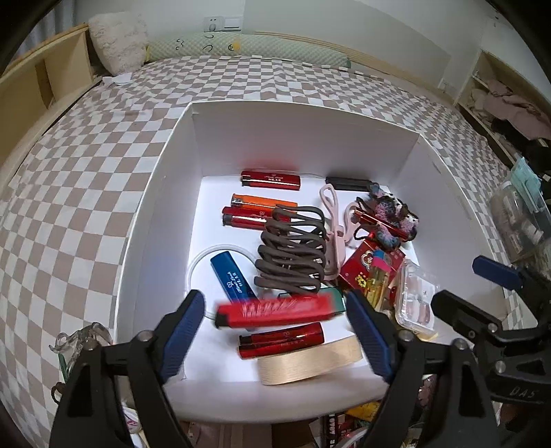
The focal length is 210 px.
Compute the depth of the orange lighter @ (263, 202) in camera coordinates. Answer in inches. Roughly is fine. 10in
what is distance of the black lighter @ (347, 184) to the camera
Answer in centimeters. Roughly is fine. 29cm
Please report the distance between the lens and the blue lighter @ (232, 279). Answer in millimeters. 199mm
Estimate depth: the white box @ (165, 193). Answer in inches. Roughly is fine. 6in
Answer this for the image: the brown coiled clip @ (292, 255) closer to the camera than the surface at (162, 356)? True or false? false
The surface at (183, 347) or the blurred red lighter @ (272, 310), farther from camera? the blurred red lighter @ (272, 310)
